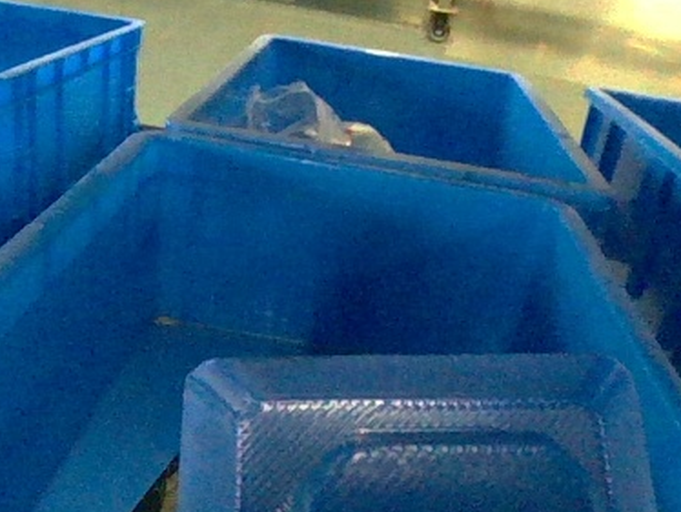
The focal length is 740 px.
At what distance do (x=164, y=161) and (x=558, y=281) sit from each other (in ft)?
0.98

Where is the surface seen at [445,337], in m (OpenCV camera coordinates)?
(0.085, 0.067, 0.595)

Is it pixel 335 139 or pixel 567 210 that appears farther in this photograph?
pixel 335 139

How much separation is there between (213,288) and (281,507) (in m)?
0.54

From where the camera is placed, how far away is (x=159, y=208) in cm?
56.7

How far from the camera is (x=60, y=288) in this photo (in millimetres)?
401

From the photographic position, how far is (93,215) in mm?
436

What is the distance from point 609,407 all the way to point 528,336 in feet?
1.59

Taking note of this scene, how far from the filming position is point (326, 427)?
65mm

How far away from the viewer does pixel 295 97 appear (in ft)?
2.65

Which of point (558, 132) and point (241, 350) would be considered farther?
point (558, 132)

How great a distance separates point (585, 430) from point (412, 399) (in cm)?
1.6

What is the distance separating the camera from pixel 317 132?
762 millimetres

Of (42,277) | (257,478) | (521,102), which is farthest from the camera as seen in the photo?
(521,102)

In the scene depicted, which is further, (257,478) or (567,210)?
(567,210)

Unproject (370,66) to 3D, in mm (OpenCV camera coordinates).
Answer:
(39, -249, 989)

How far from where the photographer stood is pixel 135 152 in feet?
1.67

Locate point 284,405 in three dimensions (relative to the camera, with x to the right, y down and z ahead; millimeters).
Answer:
(-5, 13, 65)

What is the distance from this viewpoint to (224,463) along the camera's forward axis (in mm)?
65

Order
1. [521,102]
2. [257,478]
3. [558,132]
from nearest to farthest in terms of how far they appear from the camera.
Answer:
[257,478] < [558,132] < [521,102]

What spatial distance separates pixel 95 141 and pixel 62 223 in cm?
52.5

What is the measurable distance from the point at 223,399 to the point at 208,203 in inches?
20.21

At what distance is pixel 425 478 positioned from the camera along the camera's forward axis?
0.210 ft
